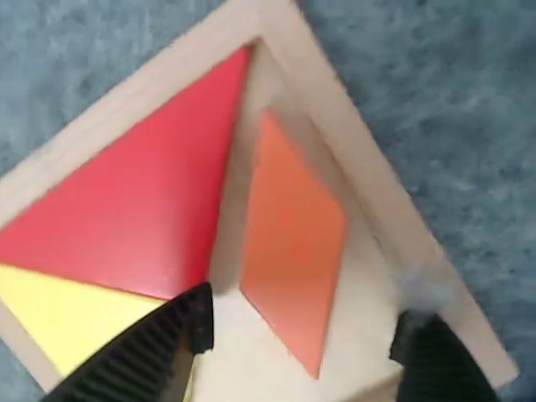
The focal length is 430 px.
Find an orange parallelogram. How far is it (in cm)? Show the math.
Pixel: (292, 224)
Opposite edges: (246, 238), (341, 251)
Apparent size = √((341 - 246)² + (251 - 238)²) = 96 px
Actual size ≈ 2.7 cm
Distance = focal length × actual size / apparent size = 430 × 2.7 / 96 = 12.1 cm
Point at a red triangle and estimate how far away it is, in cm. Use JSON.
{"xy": [136, 215], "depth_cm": 13.0}
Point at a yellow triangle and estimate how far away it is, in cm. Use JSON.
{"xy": [59, 316], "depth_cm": 14.4}
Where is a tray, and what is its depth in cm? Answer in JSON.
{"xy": [359, 167], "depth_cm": 11.5}
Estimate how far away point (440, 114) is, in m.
0.11
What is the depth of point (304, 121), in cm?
11.6
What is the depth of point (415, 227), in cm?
11.7
